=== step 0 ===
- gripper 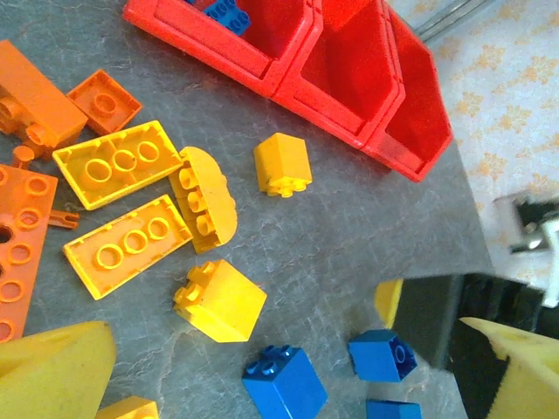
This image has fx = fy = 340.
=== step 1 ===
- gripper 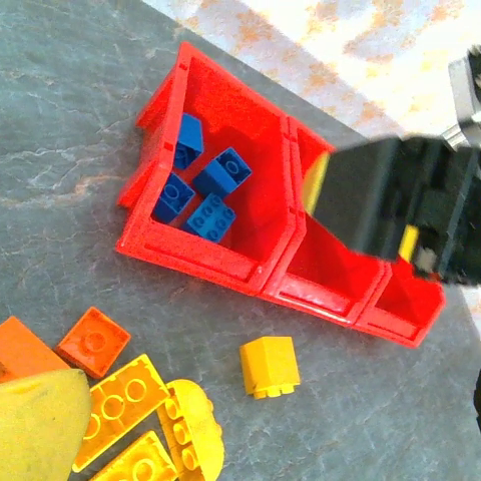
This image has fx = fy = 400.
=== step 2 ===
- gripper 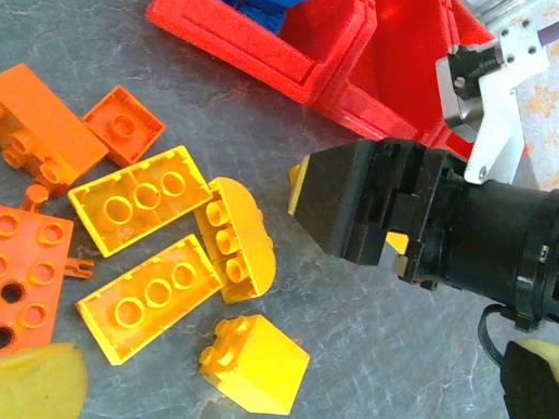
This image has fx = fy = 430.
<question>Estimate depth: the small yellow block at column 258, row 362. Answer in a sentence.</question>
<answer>That's 20.0 cm.</answer>
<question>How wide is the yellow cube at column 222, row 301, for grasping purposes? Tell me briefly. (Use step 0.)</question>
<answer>roughly 5.1 cm</answer>
